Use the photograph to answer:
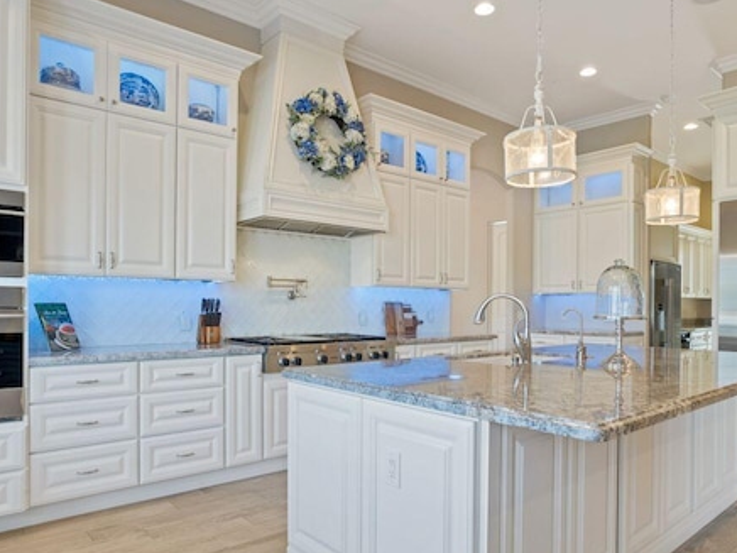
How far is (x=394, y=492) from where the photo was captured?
6.07 feet

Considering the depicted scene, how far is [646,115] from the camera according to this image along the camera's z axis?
585 cm

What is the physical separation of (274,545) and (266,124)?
2.82 meters

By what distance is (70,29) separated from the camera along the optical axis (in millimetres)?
3186

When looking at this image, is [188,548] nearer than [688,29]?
Yes

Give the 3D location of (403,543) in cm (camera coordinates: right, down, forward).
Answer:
(12, 93, 181)

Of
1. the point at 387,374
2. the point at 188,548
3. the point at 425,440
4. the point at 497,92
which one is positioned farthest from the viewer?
the point at 497,92

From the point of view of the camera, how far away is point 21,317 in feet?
8.95

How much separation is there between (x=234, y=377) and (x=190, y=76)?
6.59 feet

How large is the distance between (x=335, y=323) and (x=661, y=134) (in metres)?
4.63

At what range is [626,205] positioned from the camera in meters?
5.64

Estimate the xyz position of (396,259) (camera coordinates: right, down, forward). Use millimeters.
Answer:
(246, -142, 4749)

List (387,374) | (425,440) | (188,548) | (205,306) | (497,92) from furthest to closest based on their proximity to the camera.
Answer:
(497,92) > (205,306) > (188,548) > (387,374) > (425,440)

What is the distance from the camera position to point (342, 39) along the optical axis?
4367mm

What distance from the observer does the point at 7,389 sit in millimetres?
2697

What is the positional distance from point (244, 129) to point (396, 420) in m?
3.00

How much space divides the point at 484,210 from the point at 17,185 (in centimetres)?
439

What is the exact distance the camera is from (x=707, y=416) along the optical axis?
280cm

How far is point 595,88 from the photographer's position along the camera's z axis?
17.6 feet

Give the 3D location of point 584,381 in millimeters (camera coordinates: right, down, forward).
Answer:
(807, 394, 1983)

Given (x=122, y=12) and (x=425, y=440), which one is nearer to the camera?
(x=425, y=440)

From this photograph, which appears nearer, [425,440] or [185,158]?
[425,440]

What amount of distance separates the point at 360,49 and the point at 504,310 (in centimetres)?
304
